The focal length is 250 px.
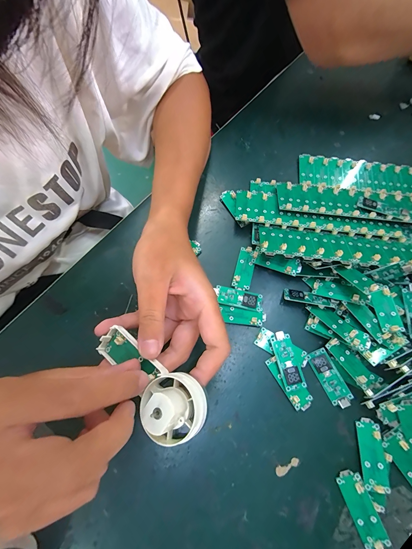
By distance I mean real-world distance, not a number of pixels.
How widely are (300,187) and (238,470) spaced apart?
29.7cm

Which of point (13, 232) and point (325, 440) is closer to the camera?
point (325, 440)

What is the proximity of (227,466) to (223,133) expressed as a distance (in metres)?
0.372

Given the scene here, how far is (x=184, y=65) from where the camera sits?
0.927ft

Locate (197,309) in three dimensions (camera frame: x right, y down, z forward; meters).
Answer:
(-0.006, 0.025, 0.176)

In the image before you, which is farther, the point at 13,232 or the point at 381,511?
the point at 13,232

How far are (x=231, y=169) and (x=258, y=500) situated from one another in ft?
1.104

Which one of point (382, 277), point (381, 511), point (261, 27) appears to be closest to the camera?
point (381, 511)

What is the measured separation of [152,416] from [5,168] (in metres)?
0.235

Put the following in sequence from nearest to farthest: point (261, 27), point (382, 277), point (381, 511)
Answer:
point (381, 511)
point (382, 277)
point (261, 27)

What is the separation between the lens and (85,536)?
0.185m

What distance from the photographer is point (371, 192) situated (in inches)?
11.75

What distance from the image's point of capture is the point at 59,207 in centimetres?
27.3

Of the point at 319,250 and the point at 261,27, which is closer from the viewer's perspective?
the point at 319,250

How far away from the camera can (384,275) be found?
243 mm

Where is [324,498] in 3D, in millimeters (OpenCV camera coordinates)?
(95, 180, 195)

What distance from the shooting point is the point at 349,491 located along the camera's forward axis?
0.637 ft

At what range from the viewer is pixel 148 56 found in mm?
256

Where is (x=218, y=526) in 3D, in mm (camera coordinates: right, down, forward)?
(10, 193, 187)

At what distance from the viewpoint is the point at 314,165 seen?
320mm

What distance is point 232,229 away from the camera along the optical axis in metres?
0.290

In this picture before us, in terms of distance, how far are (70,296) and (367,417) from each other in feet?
0.986

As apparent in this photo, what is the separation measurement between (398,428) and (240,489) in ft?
0.468
